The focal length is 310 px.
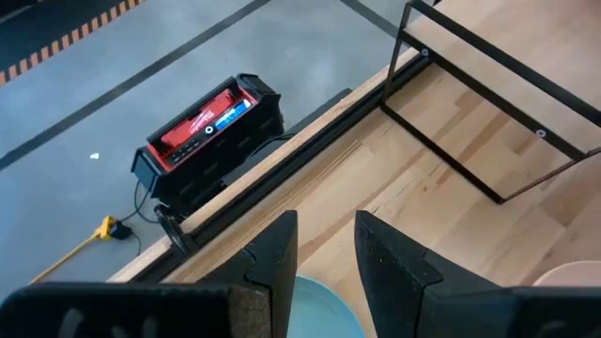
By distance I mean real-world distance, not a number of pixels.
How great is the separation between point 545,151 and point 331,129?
0.289m

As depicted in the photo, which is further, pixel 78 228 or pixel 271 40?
pixel 271 40

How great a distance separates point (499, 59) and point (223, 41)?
1734 mm

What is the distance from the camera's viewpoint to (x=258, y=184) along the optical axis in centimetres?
39.5

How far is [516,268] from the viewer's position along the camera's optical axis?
1.139ft

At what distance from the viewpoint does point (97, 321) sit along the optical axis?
3.4 cm

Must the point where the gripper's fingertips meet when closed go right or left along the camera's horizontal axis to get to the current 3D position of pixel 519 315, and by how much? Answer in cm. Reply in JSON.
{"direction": "right", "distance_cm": 1.7}

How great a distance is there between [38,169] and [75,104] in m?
0.387

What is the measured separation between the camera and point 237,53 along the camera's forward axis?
5.550 ft

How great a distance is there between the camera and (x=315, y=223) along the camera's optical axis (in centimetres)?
38.5

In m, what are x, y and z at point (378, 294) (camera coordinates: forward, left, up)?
(0.081, -0.021, -0.033)

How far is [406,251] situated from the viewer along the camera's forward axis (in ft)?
0.239

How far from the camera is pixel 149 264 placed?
0.356m

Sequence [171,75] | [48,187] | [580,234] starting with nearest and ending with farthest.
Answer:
[580,234] → [48,187] → [171,75]

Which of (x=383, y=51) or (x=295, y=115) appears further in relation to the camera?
(x=383, y=51)

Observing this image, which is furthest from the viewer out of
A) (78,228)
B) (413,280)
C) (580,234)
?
(78,228)

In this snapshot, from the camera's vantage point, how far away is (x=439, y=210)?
381 millimetres

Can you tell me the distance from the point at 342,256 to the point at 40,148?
5.908 feet

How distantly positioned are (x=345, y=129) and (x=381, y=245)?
0.365 m

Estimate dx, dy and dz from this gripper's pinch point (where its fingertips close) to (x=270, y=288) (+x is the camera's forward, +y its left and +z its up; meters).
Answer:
(-0.053, 0.016, -0.003)

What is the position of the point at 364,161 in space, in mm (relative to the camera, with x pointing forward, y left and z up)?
(416, -85, 14)

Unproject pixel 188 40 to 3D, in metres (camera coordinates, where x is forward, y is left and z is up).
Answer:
(1.759, 0.664, 0.761)

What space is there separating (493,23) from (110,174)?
1.579 m

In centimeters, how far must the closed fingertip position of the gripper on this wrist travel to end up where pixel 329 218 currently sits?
28.1

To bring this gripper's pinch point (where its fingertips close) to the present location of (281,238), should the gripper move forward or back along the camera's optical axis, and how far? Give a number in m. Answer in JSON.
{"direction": "back", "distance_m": 0.030}

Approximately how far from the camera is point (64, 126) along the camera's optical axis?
1565 millimetres
